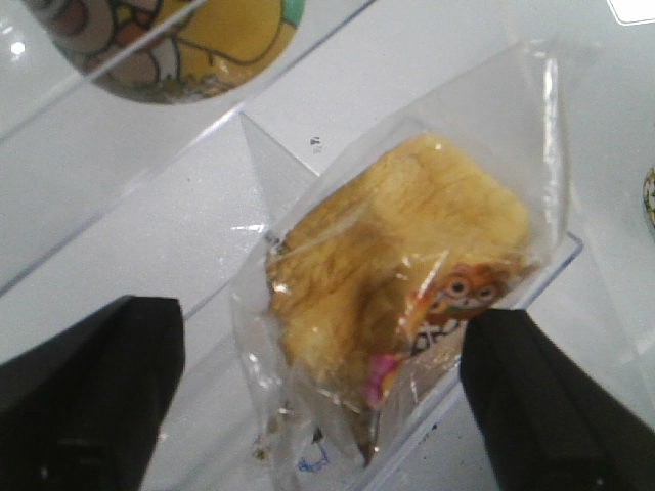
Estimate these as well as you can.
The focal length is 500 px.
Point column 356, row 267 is 177 mm above the work surface.
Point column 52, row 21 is 219 mm above the work surface.
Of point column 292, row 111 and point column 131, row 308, point column 292, row 111 is lower.
